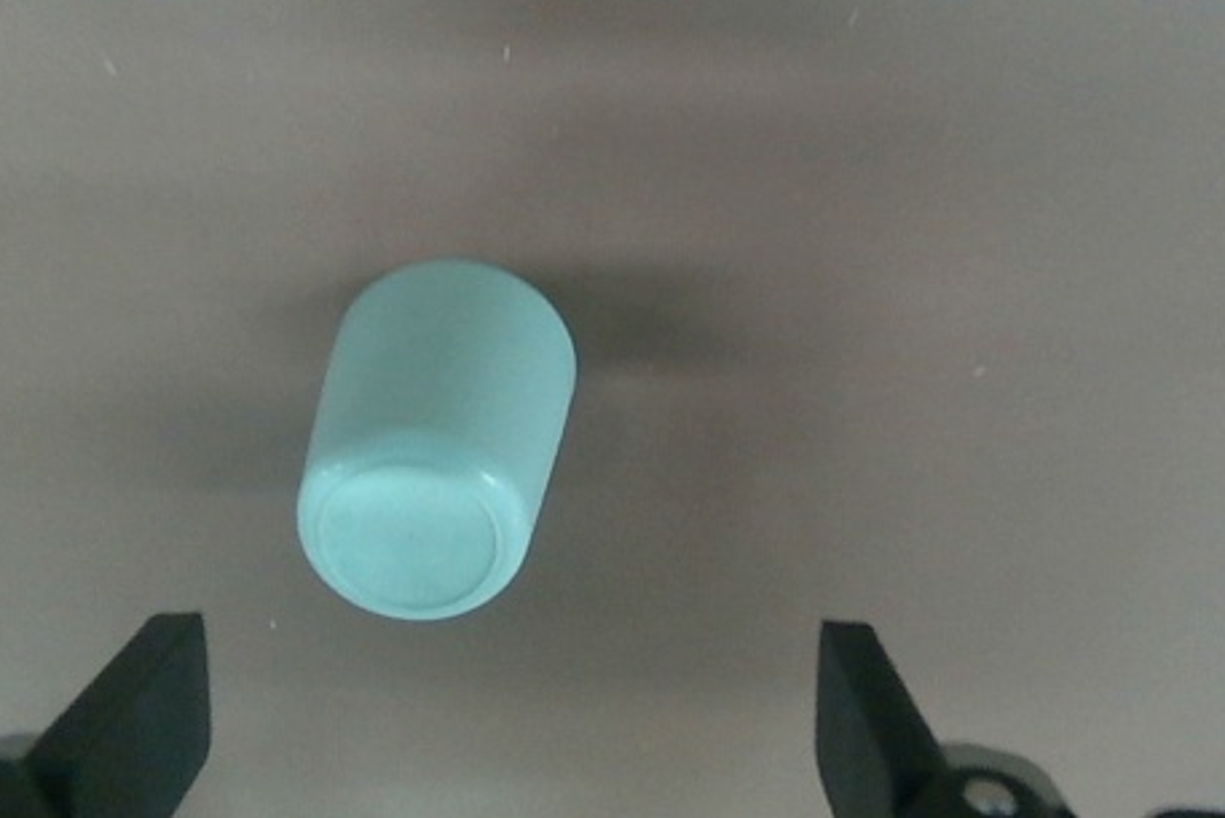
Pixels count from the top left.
depth to the light blue cup @ x=451, y=368	10.4 inches
width of the light blue cup @ x=451, y=368 in scene	2.4 inches
the light blue cup @ x=451, y=368 end-to-end length	4.0 inches
